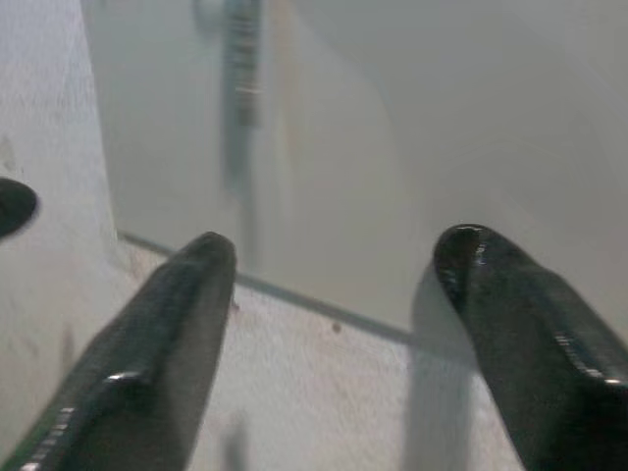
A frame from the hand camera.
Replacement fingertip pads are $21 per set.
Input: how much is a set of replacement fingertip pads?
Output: $21 per set
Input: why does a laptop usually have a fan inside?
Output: It moves air to keep the processor and other parts from overheating.
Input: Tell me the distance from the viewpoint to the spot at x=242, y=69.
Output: 5 inches
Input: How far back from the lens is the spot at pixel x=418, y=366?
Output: 5 inches
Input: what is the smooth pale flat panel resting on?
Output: a speckled off-white surface
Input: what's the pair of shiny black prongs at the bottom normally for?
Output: They are used to grasp and hold objects.
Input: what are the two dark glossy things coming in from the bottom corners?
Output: gripper fingers
